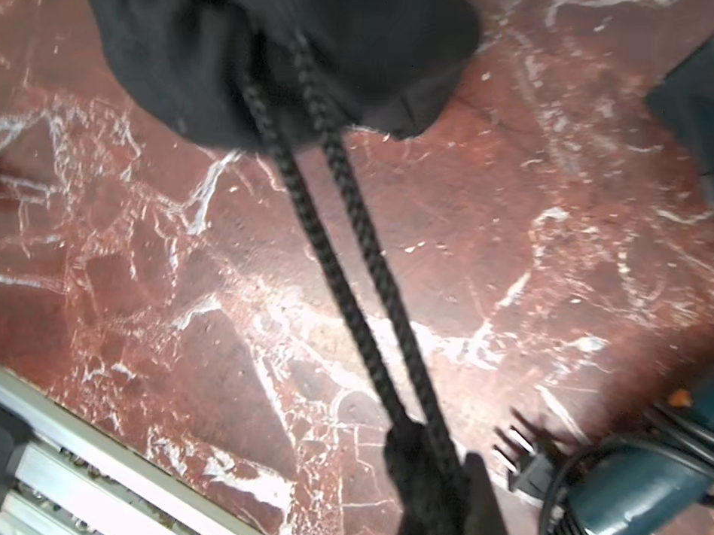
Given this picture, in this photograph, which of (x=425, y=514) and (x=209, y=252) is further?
(x=209, y=252)

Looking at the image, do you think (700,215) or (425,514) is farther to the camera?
(700,215)

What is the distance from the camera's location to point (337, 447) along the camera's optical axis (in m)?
0.30

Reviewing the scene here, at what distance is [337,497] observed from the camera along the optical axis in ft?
0.99

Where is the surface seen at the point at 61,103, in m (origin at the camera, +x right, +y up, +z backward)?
(-0.169, 0.093, -0.323)

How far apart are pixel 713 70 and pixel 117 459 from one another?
36.2cm

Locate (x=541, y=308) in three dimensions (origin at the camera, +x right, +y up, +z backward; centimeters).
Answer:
(9.6, -1.9, -25.4)

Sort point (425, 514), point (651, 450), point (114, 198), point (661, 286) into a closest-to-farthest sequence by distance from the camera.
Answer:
1. point (425, 514)
2. point (651, 450)
3. point (661, 286)
4. point (114, 198)

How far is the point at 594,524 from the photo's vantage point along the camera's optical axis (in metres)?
0.22

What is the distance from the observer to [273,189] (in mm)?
290

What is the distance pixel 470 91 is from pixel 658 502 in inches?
7.71

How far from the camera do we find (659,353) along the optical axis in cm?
23.9

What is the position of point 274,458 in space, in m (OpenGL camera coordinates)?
(-0.042, -0.096, -0.311)

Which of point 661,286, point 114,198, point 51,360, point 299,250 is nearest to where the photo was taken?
point 661,286

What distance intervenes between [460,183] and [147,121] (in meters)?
0.18

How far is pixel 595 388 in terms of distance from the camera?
0.25 metres

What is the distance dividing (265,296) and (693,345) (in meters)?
0.23

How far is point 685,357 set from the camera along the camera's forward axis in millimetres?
236

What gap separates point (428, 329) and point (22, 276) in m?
0.24

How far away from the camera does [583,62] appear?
23.0 cm

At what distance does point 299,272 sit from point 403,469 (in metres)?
0.21

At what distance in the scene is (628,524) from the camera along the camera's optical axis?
21.8 centimetres

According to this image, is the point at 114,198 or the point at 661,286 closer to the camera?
the point at 661,286
